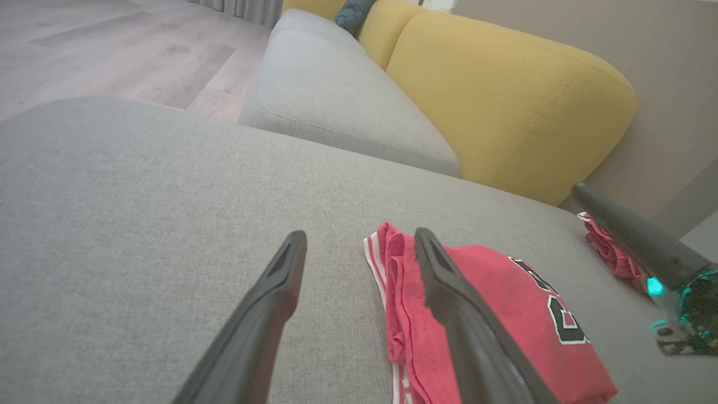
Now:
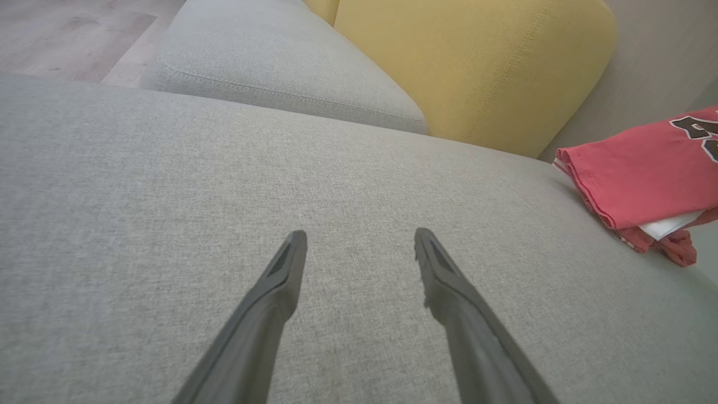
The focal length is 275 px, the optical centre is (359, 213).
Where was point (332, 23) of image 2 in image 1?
[384, 68]
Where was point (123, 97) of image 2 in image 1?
[256, 137]
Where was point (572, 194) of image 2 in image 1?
[575, 238]
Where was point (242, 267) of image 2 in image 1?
[336, 246]
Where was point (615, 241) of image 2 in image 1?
[600, 279]
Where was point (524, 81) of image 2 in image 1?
[545, 140]
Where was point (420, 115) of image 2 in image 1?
[454, 159]
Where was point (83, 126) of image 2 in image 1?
[242, 157]
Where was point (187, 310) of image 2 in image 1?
[312, 262]
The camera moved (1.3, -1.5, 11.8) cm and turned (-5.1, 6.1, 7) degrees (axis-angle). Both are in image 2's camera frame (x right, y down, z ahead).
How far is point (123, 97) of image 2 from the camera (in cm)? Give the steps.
In image 1: (256, 137)
Lens distortion: too large to triangulate
Estimated depth ~ 23.1 cm
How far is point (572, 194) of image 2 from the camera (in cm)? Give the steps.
In image 1: (575, 238)
Lens distortion: small
Corrected for the turn = (575, 238) rotated by (5.1, -6.1, -7) degrees = (531, 190)
Disparity in x = 531 - 572 = -41 px
Pixels from centre = 531 - 359 = 172 px
Depth = (focal length * move right - pixels from centre * move ahead) / disparity = (275 * 1.3 - 172 * 11.8) / (-41) = (357.5 - 2029.6) / (-41) = -1672.1 / (-41) = 40.8 cm
